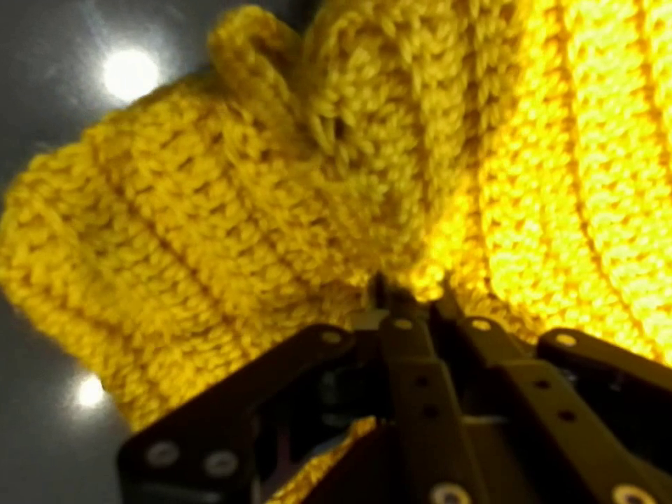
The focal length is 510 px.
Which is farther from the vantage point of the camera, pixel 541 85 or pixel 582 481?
pixel 541 85

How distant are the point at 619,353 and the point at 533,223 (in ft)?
0.158

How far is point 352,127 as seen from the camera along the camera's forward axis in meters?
0.130

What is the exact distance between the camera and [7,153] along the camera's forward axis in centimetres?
15.5

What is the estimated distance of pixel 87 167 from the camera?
13.9cm

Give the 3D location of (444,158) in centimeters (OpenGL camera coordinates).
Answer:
(2.9, 2.5, -13.9)

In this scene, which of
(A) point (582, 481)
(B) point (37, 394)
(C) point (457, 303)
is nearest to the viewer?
(A) point (582, 481)

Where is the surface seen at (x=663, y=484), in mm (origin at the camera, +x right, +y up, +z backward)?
(47, -33, -75)

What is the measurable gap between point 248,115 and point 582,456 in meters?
0.109

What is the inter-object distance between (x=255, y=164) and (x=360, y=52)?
0.132ft

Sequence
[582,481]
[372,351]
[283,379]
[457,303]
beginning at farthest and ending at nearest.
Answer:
[457,303] → [372,351] → [283,379] → [582,481]

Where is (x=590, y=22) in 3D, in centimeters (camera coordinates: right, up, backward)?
(6.8, 6.1, -13.8)

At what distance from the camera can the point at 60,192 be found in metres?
0.138

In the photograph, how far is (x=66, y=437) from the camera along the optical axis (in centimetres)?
18.8

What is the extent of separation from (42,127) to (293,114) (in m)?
0.080

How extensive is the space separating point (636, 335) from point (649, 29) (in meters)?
0.090

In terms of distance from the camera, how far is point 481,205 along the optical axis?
0.491 feet

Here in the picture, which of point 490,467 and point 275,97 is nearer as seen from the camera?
point 490,467

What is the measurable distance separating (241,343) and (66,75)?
9.5 centimetres

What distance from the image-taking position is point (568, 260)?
157 mm

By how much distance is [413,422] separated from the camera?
0.086 meters

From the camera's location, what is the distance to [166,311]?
0.496ft

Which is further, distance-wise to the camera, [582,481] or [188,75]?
[188,75]
